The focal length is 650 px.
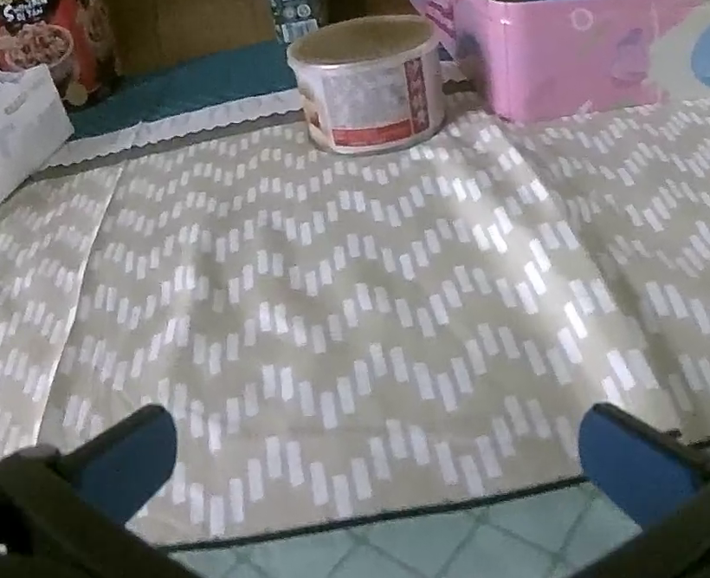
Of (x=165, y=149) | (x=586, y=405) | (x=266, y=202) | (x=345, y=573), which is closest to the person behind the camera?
(x=345, y=573)

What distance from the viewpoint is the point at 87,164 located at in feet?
1.307

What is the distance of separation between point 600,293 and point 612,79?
0.173 m

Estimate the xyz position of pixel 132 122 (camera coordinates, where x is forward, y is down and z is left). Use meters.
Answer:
(0.444, -0.121, 0.166)

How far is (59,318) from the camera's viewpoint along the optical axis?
0.904ft

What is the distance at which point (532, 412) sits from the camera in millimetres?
203

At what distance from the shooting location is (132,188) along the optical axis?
1.175ft

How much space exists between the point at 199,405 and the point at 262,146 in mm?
189

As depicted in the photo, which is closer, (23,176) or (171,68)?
(23,176)

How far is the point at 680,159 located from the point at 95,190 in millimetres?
330

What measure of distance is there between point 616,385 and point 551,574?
66mm

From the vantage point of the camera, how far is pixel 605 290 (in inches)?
8.54

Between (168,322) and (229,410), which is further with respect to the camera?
(168,322)

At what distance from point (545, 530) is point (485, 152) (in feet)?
0.655

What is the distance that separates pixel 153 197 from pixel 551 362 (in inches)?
9.20

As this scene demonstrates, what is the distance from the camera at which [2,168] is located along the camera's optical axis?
0.373 metres

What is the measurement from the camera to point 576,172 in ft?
0.952

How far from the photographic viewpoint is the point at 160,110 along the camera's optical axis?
451 mm

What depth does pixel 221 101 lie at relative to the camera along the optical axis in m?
0.439

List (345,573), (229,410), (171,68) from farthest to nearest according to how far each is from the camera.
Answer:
(171,68)
(229,410)
(345,573)

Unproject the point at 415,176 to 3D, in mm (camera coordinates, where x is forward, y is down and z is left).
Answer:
(312, -55, -29)

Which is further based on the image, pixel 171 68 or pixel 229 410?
pixel 171 68

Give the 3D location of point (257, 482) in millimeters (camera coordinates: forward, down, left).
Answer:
(199, 62, 31)
